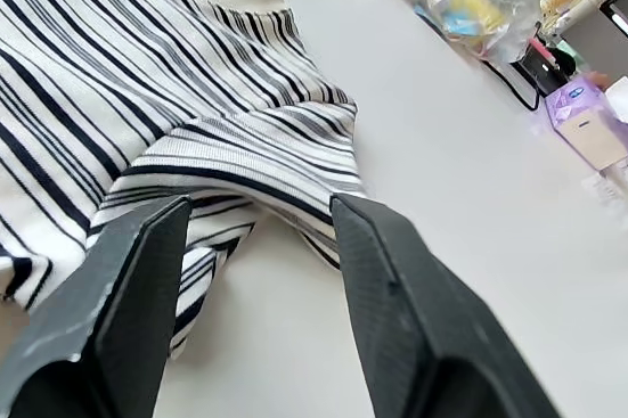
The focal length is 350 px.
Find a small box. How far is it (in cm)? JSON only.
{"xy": [581, 115], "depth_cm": 49.7}
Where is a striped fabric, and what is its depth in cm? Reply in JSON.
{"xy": [82, 30], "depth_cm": 16.0}
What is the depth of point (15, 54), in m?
0.131
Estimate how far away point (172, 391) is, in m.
0.100
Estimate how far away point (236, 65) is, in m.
0.198
